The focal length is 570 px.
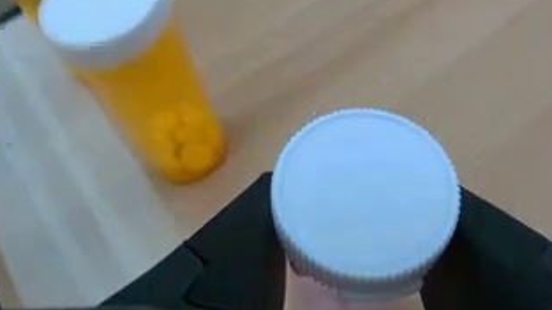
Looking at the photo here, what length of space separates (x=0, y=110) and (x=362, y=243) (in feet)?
0.490

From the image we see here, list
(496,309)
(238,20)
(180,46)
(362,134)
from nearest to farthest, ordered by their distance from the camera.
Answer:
(496,309), (362,134), (180,46), (238,20)

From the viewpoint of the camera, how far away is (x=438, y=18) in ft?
0.572

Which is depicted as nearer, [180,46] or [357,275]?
[357,275]

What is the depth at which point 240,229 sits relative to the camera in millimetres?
82

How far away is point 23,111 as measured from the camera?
185mm

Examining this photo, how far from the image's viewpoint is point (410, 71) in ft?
0.546

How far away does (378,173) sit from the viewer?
0.087m

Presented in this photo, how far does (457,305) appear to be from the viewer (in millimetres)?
82

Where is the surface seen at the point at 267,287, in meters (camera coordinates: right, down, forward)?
(-0.001, 0.018, 0.080)

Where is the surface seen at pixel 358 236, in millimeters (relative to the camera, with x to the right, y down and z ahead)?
(12, 12, 83)

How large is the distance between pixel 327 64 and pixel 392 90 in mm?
22

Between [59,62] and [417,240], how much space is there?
152mm

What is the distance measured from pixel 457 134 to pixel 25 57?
14.6cm

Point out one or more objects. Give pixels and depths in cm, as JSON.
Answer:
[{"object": "pink bottle", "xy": [365, 199], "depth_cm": 8.5}]

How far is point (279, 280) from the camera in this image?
3.55 inches

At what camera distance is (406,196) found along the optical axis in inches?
3.34

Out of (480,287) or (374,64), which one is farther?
(374,64)
